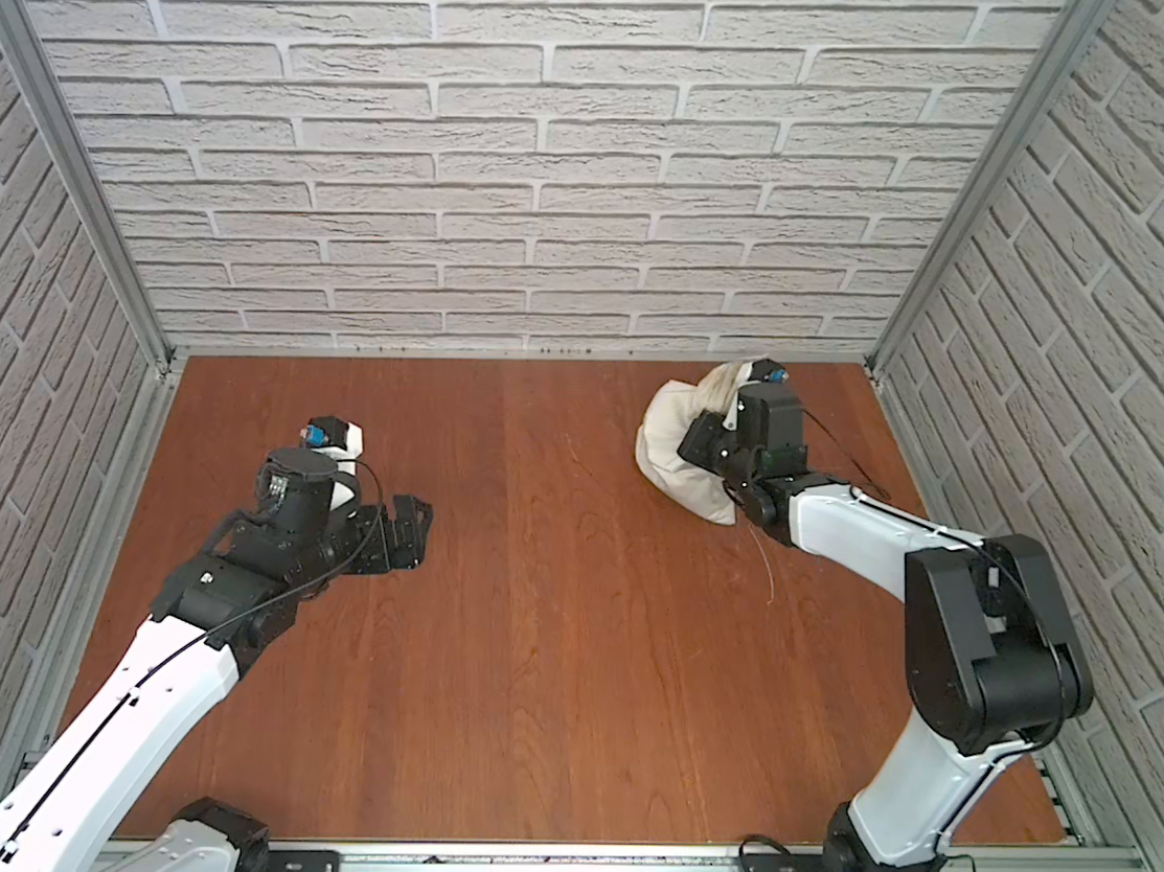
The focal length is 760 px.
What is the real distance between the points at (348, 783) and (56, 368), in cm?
63.3
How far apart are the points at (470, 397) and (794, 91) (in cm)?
60.5
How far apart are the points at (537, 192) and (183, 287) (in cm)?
56.4
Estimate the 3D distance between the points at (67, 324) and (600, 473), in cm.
74.8
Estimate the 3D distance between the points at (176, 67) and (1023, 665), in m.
1.020
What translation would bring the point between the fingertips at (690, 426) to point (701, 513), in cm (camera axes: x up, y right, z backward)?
-11.8, 2.3, -3.2
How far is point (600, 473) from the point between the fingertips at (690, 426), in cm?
15.8
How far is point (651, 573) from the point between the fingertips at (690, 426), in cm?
19.9
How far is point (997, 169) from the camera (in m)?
0.974
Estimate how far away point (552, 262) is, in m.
1.137
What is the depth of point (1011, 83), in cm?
91.2
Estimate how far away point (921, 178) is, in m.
1.023
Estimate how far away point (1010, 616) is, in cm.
54.5
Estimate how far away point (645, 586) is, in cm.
97.7
